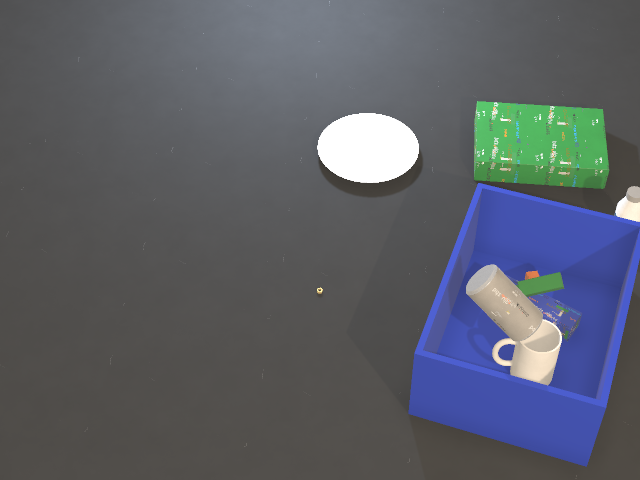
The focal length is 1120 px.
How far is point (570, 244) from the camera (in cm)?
202.5
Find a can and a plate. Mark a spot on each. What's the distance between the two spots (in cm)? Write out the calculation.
Can: at (504, 303), depth ≈ 179.4 cm
Plate: at (368, 148), depth ≈ 231.1 cm
Offset in the image plane ≈ 34.9 cm
Depth offset = 231.1 − 179.4 = 51.7 cm
Distance = √(offset in the image plane² + depth offset²) = √(34.9² + 51.7²) = 62.4 cm
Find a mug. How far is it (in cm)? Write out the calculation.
Pixel: (533, 360)
Edges: (501, 340), (557, 355)
Size in pixels = √((557 − 501)² + (355 − 340)²) = 58 px
Real size ≈ 9.4 cm
Distance = focal length × real size / size in pixels = 1120 × 9.4 / 58 = 181.5 cm
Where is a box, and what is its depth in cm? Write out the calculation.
Pixel: (540, 145)
Edges: (474, 140), (606, 149)
Size in pixels = √((606 − 474)² + (149 − 140)²) = 132 px
Real size ≈ 26.1 cm
Distance = focal length × real size / size in pixels = 1120 × 26.1 / 132 = 221.5 cm
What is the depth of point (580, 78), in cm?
246.4
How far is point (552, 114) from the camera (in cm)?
230.5
